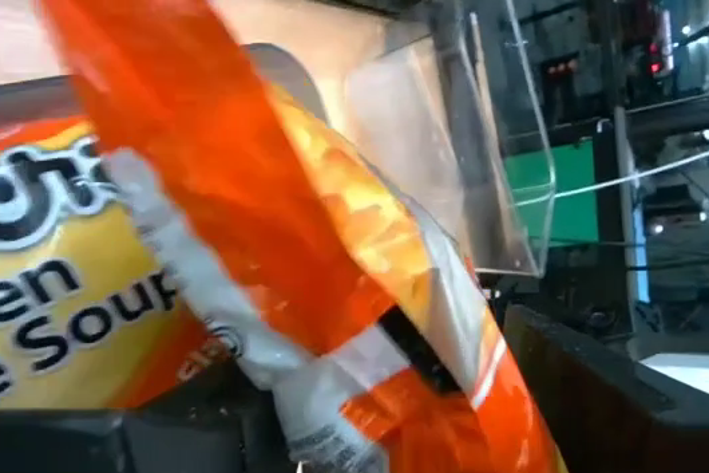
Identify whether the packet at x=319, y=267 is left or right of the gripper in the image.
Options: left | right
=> left
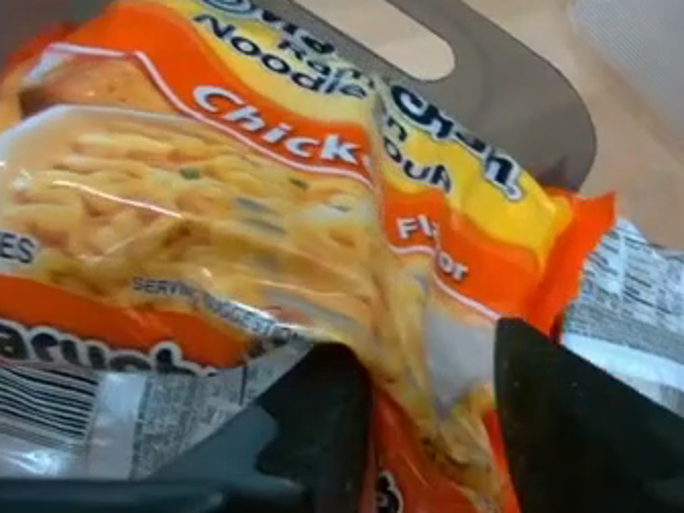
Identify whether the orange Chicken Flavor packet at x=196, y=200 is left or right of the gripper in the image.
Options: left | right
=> left
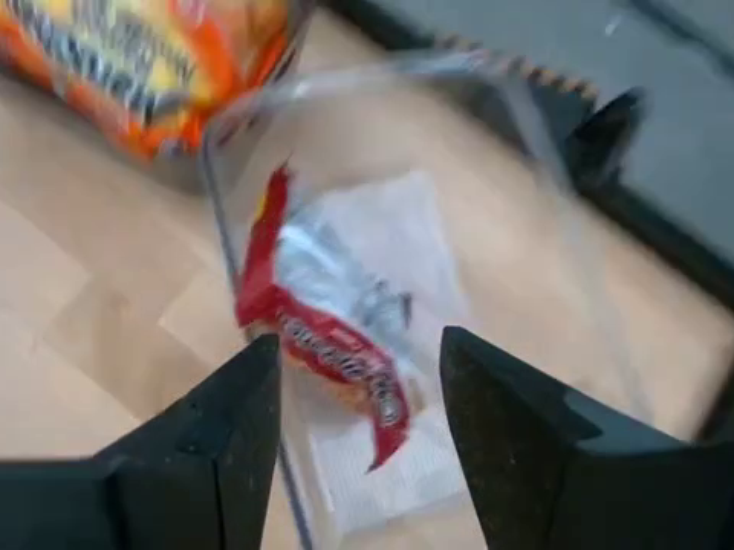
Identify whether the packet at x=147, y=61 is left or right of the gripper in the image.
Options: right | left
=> left
